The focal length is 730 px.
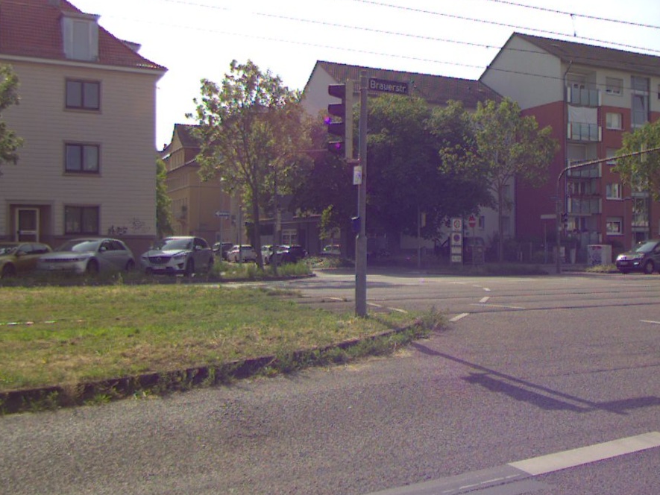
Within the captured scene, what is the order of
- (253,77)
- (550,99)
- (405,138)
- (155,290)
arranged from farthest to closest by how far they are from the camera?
(550,99), (405,138), (253,77), (155,290)

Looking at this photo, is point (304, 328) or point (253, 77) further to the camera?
point (253, 77)

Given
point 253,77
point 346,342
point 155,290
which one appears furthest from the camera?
point 253,77

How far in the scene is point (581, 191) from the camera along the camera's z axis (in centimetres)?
5359

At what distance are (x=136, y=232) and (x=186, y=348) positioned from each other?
105ft

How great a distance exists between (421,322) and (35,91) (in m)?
31.7

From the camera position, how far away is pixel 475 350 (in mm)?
8443

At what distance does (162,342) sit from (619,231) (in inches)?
2115

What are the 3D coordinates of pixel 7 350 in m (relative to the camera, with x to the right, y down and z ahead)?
(-3.23, 1.00, 7.75)

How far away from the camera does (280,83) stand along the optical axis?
3176cm

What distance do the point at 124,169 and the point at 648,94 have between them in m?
41.3

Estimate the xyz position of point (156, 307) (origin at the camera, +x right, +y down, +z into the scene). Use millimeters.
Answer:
(-2909, 966, 12725)

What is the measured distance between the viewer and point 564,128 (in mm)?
53202

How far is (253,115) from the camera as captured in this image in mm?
35098

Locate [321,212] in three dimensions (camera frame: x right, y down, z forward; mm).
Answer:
(-511, -2183, 48071)

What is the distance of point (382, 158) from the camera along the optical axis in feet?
139

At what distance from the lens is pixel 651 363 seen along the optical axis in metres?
7.71

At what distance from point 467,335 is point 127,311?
548 cm

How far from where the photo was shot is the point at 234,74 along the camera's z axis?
102 feet

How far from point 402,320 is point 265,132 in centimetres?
2327

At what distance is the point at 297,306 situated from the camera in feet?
40.7

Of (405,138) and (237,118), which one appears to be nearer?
(237,118)

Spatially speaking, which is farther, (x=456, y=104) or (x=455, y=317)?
(x=456, y=104)
